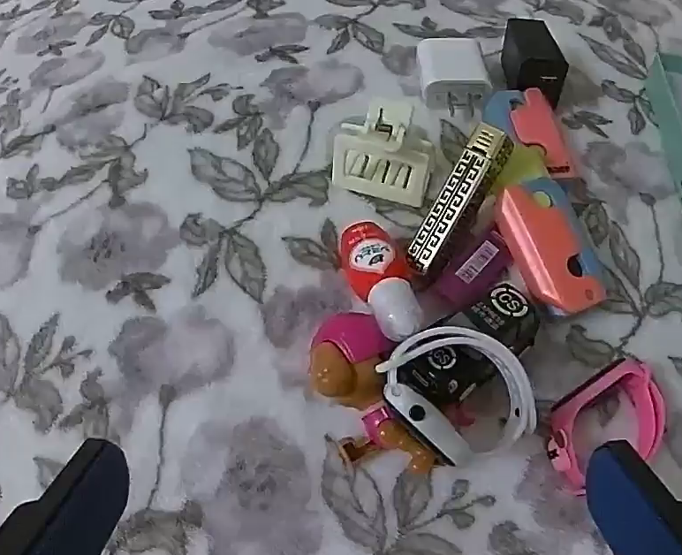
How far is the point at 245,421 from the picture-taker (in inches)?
9.21

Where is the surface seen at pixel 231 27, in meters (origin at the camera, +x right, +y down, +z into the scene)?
(-0.082, -0.185, 0.368)

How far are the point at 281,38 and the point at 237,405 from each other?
25.2 centimetres

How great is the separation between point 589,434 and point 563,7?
0.32 m

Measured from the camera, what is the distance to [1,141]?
33.2 cm

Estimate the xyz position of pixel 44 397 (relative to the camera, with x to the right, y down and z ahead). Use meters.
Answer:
(-0.151, 0.060, 0.243)

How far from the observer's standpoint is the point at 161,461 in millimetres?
227

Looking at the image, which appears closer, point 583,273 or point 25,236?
point 583,273

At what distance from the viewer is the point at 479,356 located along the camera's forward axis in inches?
8.13

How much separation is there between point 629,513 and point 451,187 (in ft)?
0.59

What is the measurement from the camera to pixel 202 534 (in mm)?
210

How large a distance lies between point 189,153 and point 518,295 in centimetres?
20.3

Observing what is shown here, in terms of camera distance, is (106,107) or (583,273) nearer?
(583,273)

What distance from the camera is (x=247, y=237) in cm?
27.9

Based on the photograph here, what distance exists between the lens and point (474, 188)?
0.24m

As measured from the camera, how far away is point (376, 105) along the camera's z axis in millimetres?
261

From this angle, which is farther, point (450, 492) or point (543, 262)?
point (543, 262)

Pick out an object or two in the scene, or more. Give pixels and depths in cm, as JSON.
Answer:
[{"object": "pink silicone wristband", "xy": [609, 421], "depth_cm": 22.3}, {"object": "grey floral bedspread", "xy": [3, 213], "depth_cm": 30.1}, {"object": "white plug adapter", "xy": [450, 72], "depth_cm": 29.7}]
